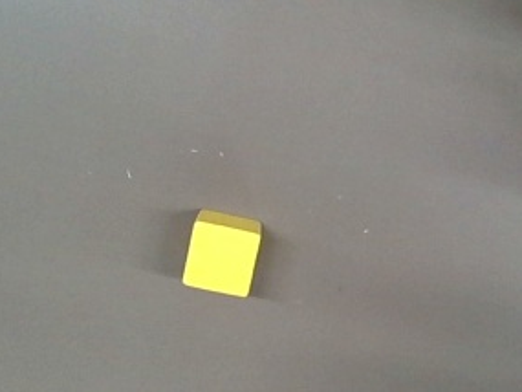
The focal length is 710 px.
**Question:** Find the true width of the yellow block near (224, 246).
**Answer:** 49mm

